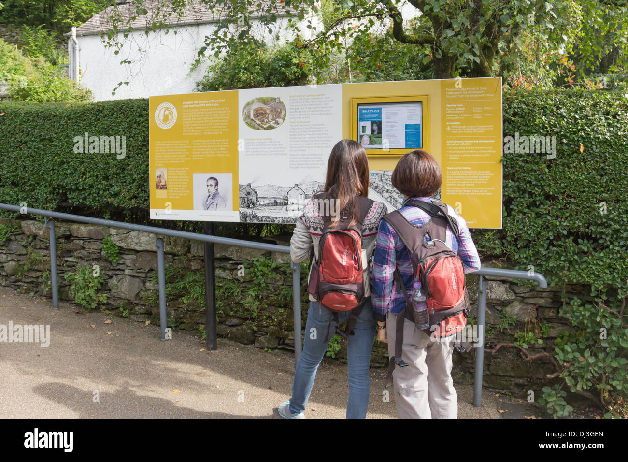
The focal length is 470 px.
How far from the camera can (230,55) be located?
477 cm

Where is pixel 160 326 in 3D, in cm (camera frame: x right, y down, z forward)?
(-164, 102, 504)

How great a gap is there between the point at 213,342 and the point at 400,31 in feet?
12.0

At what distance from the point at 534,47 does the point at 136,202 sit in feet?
16.9

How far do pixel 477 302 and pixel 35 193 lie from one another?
17.7 feet

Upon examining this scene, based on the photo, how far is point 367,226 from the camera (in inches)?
104

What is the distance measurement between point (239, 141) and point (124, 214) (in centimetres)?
229

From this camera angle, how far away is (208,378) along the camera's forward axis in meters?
4.00

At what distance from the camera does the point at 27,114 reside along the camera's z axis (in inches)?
234

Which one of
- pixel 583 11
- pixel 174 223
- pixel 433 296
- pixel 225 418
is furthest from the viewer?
pixel 174 223

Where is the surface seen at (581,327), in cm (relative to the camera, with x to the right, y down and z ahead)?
(205, 74, 362)

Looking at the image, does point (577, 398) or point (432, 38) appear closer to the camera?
point (577, 398)

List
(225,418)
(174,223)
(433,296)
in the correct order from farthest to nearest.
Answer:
(174,223) → (225,418) → (433,296)

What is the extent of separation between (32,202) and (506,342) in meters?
5.75

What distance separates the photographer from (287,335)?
178 inches

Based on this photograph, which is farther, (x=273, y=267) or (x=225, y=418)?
(x=273, y=267)

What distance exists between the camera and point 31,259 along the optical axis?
237 inches

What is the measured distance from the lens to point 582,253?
3.59m

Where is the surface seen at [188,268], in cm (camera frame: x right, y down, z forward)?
(-135, 40, 505)

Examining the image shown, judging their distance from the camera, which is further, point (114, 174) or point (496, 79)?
point (114, 174)

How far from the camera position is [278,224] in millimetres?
5109

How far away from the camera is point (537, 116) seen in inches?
144

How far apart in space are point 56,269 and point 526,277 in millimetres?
5202
